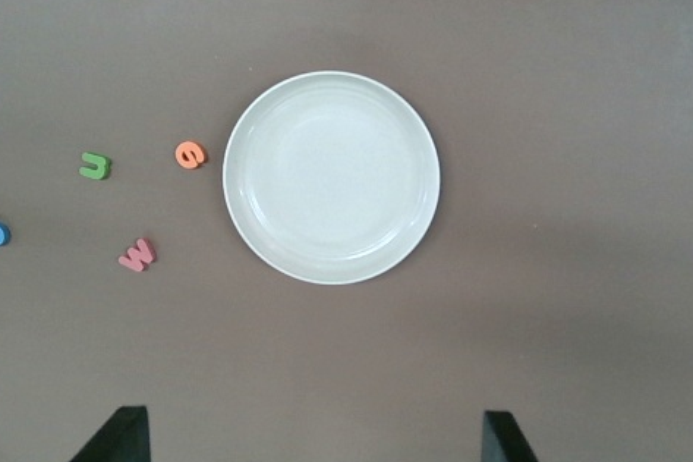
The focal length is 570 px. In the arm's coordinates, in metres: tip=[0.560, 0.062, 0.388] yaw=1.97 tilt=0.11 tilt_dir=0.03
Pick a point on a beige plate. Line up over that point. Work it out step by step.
Beige plate: at (333, 176)
Going straight down, the gripper lands at: (359, 190)
Gap right in the picture ~ -0.024 m
Gap up in the picture ~ 0.012 m
Picture right, in the arm's axes = (cos(yaw), sin(yaw)) = (cos(1.97), sin(1.97)) = (-0.389, 0.921)
Picture up, in the arm's axes = (-sin(yaw), cos(yaw)) = (-0.921, -0.389)
Move = gap right * picture right + gap up * picture up = -0.024 * (-0.389, 0.921) + 0.012 * (-0.921, -0.389) = (-0.002, -0.027) m
Target = tip + move = (0.560, 0.062) + (-0.002, -0.027) = (0.558, 0.035) m
Distance to move = sqrt((-0.002)**2 + (-0.027)**2) = 0.027 m
Lined up before moving (within 0.02 m)? 0.027 >= 0.02, so no
